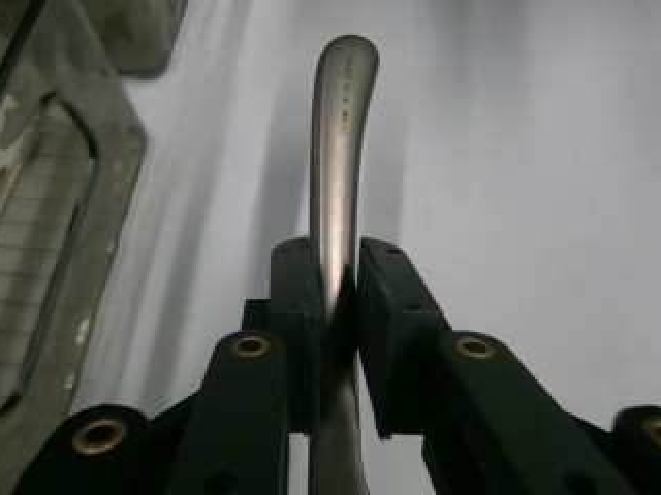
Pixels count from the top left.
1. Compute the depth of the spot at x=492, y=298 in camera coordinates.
~16 centimetres
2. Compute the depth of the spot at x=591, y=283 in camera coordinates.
~16 centimetres
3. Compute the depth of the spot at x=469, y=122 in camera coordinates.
~19 centimetres
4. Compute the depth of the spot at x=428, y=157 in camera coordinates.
~18 centimetres
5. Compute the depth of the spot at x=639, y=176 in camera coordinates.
~18 centimetres
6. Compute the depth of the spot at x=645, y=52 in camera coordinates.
~21 centimetres
